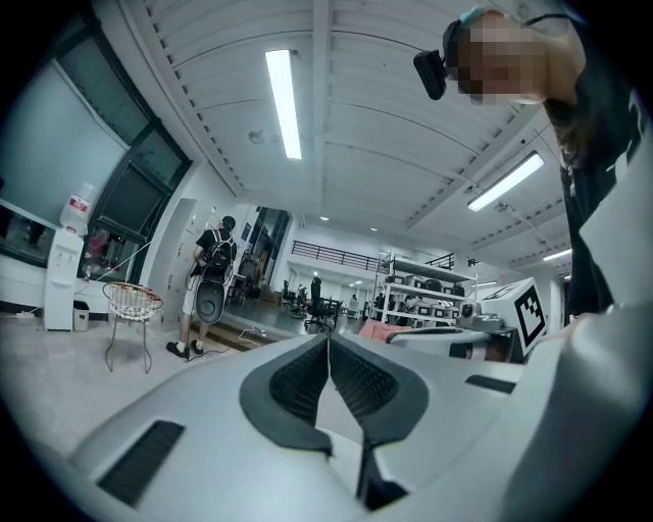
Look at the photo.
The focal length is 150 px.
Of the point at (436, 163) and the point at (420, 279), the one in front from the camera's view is the point at (436, 163).
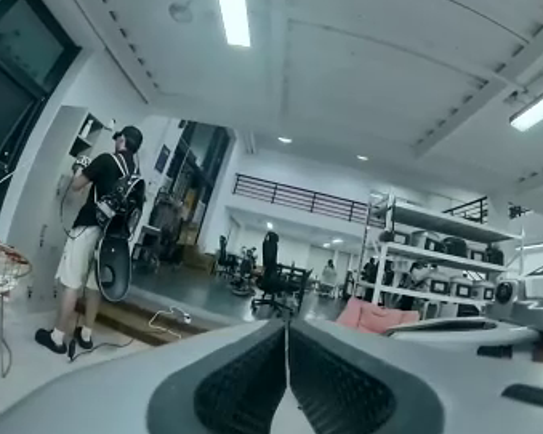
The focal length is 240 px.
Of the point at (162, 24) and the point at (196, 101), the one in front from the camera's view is the point at (162, 24).
